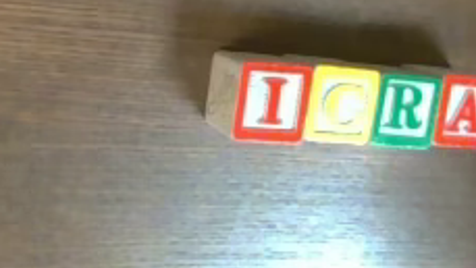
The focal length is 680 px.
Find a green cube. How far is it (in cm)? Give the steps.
Location: (410, 90)
Opposite edges: (401, 147), (413, 75)
Size in pixels = sqrt((413 - 401)^2 + (147 - 75)^2) = 73 px
Actual size: about 3.0 cm
Distance from the camera = focal length * actual size / size in pixels = 680 * 3.0 / 73 = 27.9 cm
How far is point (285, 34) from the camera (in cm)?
28.8
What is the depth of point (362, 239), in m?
0.32
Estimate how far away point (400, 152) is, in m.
0.32
